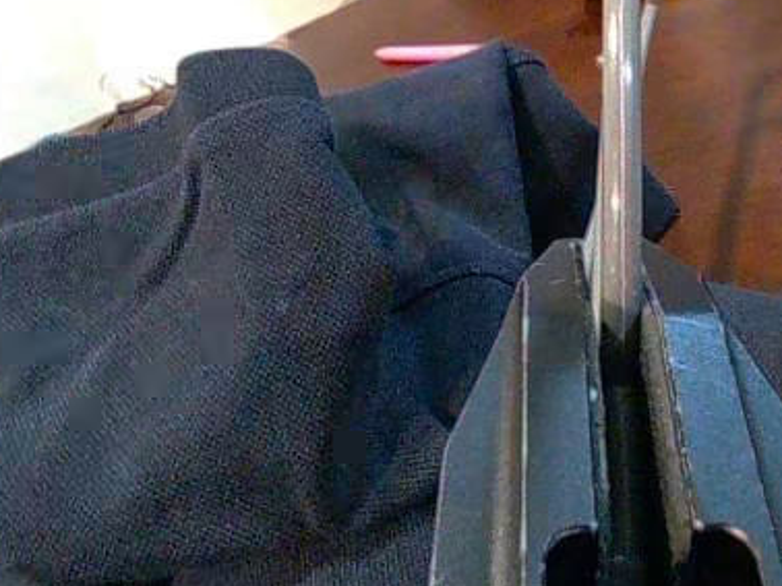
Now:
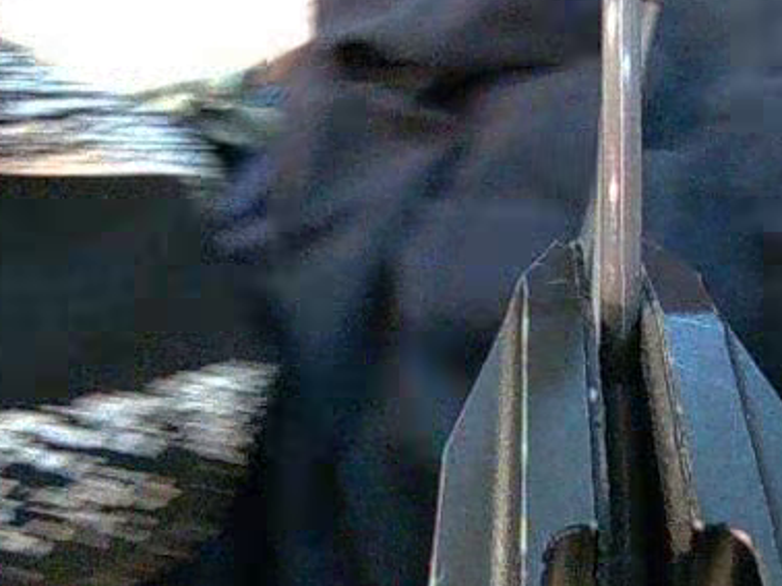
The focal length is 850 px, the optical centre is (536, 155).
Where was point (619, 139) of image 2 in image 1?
moved
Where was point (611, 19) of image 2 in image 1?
moved
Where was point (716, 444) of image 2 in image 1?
on the gripper
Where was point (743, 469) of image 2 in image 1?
on the gripper
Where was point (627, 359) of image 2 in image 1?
on the gripper
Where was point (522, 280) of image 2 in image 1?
on the gripper
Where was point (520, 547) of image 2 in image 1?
on the gripper
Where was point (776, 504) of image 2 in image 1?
on the gripper
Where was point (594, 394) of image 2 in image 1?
on the gripper
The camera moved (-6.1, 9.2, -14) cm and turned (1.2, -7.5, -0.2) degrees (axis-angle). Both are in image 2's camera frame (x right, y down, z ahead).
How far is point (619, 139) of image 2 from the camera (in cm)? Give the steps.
In image 1: it moved, so can't triangulate
Depth by eye ≈ 9.4 cm
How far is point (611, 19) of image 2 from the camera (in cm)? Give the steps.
In image 1: it moved, so can't triangulate
Depth by eye ≈ 10.0 cm
